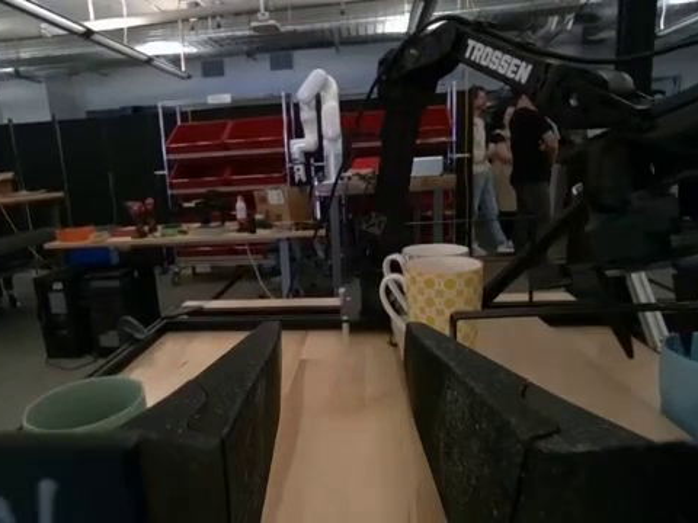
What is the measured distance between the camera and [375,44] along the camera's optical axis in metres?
5.068

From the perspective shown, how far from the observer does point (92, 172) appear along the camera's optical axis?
158.98 inches

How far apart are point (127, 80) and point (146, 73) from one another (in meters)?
0.215

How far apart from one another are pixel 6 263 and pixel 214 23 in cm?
302.7

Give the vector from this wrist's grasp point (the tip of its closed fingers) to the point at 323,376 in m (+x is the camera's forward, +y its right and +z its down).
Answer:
(0.492, -0.034, 0.128)

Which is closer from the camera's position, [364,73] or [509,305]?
[509,305]

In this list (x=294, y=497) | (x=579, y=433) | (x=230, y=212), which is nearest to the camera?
(x=579, y=433)

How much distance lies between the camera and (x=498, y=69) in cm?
53.4

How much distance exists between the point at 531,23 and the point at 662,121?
16.837 feet

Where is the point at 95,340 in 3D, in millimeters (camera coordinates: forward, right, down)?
(2682, -1518, 474)

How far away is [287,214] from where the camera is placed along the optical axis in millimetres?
2640

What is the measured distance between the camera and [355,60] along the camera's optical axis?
5.058m

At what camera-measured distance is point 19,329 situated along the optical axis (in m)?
3.243

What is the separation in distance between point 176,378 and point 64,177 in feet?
13.949

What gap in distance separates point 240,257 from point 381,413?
338.1 cm

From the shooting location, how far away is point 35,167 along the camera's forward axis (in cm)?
404.1

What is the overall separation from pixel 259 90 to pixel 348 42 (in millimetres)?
1053

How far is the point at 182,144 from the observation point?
384.1cm

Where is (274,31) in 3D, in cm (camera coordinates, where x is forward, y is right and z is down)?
(479.8, -77.7, -237.1)

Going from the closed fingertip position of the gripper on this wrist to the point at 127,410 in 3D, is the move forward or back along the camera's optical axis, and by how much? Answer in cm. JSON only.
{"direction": "forward", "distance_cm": 23.1}

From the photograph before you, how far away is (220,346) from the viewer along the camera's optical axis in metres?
0.715

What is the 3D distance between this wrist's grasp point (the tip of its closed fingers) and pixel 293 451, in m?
0.376

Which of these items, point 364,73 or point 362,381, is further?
point 364,73

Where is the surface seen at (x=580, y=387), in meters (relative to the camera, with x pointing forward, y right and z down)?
(0.555, 0.262, 0.143)

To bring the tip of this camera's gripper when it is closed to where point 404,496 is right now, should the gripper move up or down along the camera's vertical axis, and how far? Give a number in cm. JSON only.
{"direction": "down", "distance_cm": 17.1}

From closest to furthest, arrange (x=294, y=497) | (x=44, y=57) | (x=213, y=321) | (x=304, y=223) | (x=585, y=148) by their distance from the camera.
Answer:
(x=294, y=497)
(x=585, y=148)
(x=213, y=321)
(x=304, y=223)
(x=44, y=57)

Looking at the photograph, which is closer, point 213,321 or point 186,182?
point 213,321
